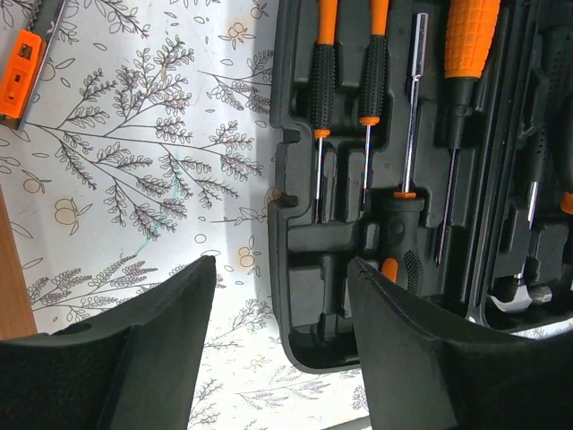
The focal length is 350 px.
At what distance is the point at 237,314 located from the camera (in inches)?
8.70

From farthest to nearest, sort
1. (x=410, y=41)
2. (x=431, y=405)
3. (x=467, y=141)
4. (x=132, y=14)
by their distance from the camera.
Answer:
(x=467, y=141)
(x=410, y=41)
(x=132, y=14)
(x=431, y=405)

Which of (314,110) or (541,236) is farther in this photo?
(541,236)

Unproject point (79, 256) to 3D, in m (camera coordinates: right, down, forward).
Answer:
(-0.110, 0.019, 0.182)

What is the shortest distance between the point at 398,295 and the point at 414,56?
0.151m

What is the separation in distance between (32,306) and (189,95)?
138 mm

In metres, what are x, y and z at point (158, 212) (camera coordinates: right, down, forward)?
(-0.072, -0.004, 0.191)

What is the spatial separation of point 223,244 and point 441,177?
0.467 ft

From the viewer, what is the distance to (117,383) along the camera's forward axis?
65 mm

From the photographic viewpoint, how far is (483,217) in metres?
0.229

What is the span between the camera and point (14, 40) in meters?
0.153

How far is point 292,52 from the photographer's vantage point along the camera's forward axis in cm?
16.7

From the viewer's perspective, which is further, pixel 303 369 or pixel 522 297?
pixel 522 297

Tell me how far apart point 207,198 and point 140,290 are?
65 mm

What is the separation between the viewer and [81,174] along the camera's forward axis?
17.4 centimetres

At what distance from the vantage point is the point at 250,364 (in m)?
0.232

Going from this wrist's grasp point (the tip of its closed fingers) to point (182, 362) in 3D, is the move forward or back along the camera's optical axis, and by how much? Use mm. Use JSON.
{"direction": "back", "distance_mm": 46}

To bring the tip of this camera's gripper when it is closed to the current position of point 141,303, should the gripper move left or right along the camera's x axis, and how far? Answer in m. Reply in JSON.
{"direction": "left", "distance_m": 0.036}

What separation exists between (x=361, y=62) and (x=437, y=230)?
121 millimetres

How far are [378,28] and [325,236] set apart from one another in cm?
11.9

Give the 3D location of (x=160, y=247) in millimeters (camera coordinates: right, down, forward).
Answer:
(-72, 16, 195)

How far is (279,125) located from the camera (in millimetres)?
174

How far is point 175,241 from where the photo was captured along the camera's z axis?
197 millimetres

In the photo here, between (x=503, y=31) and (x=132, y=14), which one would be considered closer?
(x=132, y=14)

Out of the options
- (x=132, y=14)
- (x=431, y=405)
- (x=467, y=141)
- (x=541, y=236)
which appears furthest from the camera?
(x=541, y=236)

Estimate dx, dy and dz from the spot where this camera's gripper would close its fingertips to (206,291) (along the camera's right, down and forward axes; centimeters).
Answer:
(-2.8, 0.9, -1.5)

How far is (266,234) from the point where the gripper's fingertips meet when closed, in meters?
0.067
